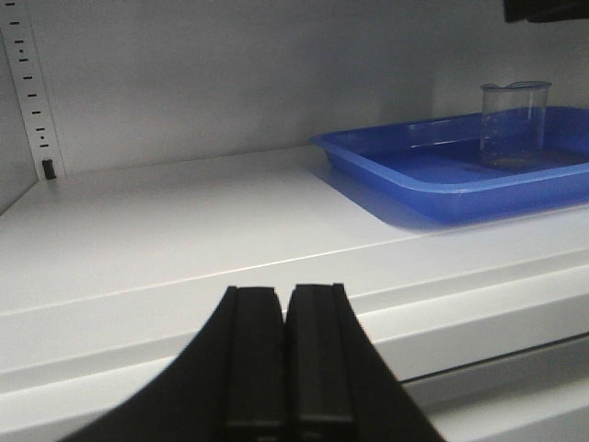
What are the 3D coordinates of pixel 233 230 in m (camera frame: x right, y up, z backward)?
(-0.037, -0.022, -0.330)

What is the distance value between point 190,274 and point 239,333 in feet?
0.589

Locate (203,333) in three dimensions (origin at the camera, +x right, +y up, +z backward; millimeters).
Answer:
(-16, -27, -91)

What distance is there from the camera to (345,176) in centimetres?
43.9

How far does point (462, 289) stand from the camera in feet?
0.760

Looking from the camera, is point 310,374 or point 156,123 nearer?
point 310,374

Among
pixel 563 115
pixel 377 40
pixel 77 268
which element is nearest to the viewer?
pixel 77 268

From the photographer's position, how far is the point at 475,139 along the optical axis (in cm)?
54.0

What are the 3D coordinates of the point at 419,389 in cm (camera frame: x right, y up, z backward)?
(6.4, -9.0, -21.6)

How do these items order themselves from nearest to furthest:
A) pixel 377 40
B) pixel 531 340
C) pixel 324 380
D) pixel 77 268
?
pixel 324 380
pixel 531 340
pixel 77 268
pixel 377 40

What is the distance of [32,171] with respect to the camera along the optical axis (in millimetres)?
533

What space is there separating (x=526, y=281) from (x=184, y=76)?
1.500 feet

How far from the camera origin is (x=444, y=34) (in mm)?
639

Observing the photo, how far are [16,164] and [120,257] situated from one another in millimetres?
264

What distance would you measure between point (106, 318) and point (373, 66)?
51.1 centimetres

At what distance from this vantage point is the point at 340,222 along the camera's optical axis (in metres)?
0.326

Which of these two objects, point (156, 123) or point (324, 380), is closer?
point (324, 380)

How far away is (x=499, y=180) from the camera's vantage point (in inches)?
11.27

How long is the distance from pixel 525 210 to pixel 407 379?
16.2 centimetres

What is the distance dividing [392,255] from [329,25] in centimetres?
41.9

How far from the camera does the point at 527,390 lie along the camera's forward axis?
0.236 meters

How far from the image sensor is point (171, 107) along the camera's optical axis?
1.870 ft

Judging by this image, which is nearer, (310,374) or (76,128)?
(310,374)
